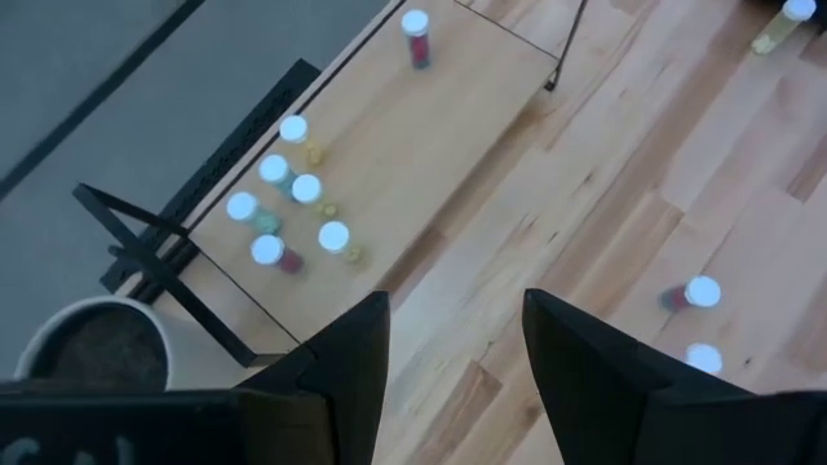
The fingertips would draw even with the yellow bottle at [293, 124] after a forward move of 31cm.
Compared with the fingertips, the yellow bottle at [293, 124] sits off to the side by 13cm left.
